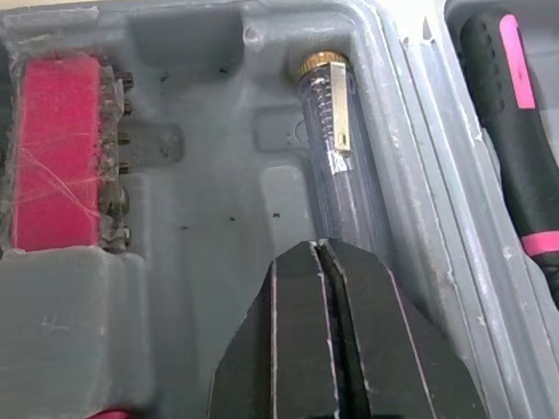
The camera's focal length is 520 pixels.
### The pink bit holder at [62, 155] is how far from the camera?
About 10.8 cm.

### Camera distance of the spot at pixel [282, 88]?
About 12.3 cm.

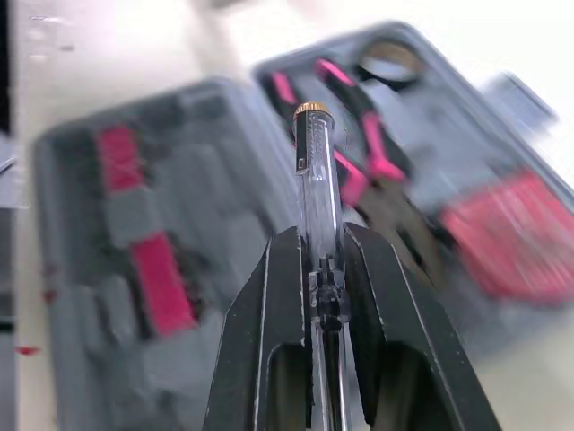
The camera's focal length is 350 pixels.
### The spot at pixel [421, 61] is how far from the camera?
About 21.5 cm.

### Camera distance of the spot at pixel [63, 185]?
About 19.0 cm.

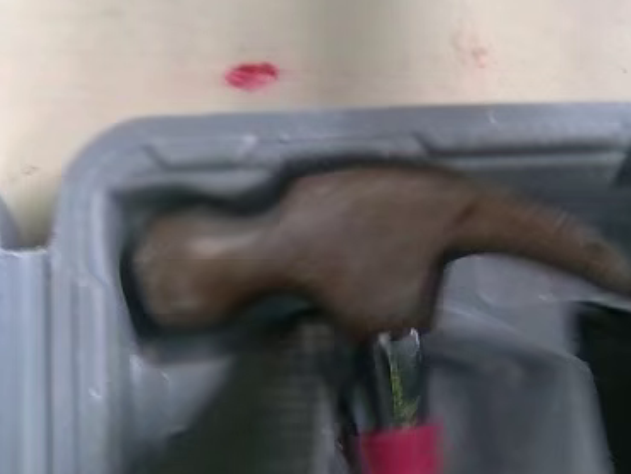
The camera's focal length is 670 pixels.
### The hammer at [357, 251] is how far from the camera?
About 10.3 cm.

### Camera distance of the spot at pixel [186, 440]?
About 7.2 cm.

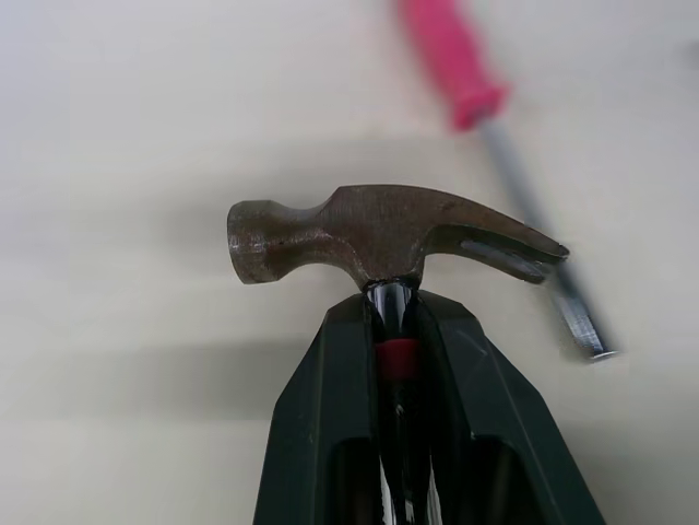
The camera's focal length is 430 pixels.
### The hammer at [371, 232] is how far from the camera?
About 9.3 cm.

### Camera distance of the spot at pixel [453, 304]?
About 8.7 cm.

